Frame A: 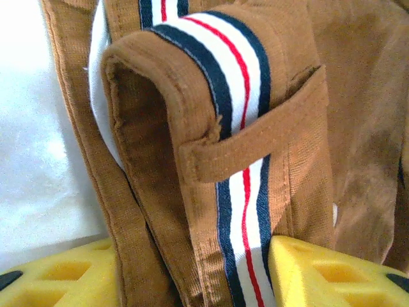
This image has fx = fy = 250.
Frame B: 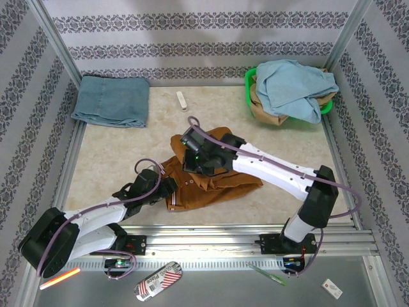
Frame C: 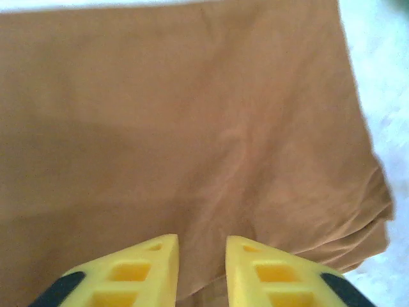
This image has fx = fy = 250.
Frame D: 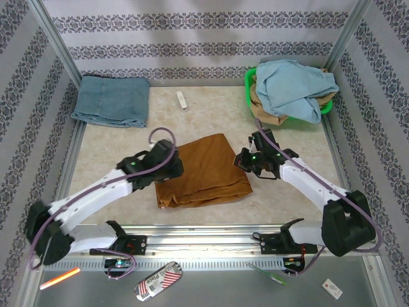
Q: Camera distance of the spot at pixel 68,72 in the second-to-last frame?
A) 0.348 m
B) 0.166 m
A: B) 0.166 m
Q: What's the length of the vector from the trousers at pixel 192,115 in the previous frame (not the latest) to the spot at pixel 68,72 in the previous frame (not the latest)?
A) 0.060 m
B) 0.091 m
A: B) 0.091 m
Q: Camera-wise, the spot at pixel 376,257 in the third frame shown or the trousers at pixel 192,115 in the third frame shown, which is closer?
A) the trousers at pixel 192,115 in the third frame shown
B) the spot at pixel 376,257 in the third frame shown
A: A) the trousers at pixel 192,115 in the third frame shown
